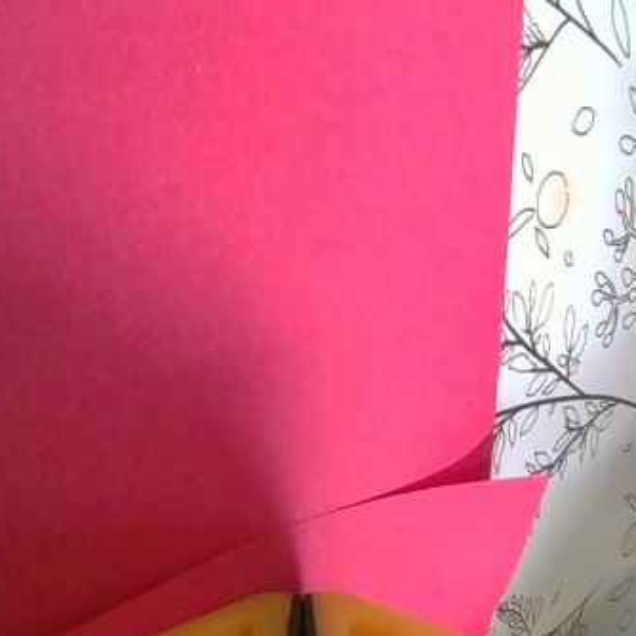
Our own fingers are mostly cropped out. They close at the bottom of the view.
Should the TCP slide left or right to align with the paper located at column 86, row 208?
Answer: Left.
